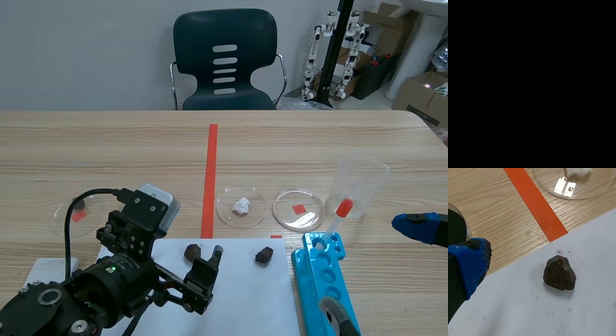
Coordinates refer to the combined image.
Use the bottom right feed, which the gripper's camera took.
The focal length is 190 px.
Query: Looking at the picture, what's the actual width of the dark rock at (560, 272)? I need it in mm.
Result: 25 millimetres.
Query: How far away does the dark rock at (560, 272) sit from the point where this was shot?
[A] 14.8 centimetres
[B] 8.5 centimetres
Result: [A] 14.8 centimetres
